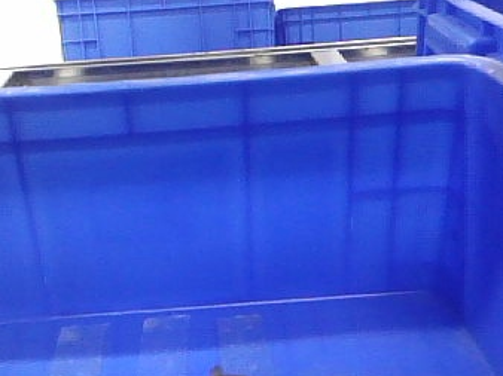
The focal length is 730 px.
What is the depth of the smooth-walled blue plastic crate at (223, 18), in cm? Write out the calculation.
Actual span ~ 39.4 cm
Edge pixels: (62, 30), (274, 16)
Span in the image = sqrt((274 - 62)**2 + (30 - 16)**2) = 212 px
Distance = focal length * actual span / span in the image = 730 * 39.4 / 212 = 135.7 cm
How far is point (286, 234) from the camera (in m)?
0.466
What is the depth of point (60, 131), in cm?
43.0
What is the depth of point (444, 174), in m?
0.449
